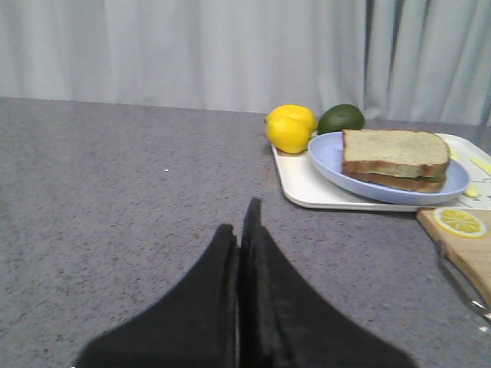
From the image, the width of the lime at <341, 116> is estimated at 4.6 cm.
